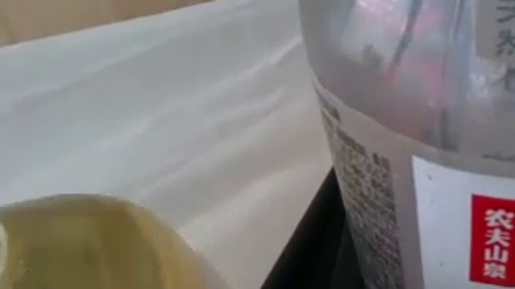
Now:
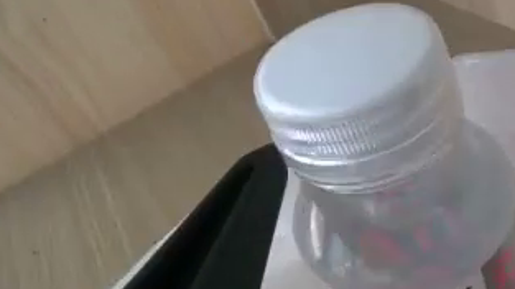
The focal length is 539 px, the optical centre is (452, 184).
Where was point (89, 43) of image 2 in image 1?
out of view
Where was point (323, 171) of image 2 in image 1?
moved
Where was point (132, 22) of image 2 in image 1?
out of view
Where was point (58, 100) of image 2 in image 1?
out of view
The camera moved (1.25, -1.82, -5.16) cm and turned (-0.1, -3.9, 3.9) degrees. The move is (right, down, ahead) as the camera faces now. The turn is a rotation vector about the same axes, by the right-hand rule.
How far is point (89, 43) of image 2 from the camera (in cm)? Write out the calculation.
Match in image 1: out of view, so can't triangulate
Depth: about 47.5 cm
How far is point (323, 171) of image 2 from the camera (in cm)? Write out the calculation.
Match in image 1: it moved, so can't triangulate
Depth: about 11.1 cm
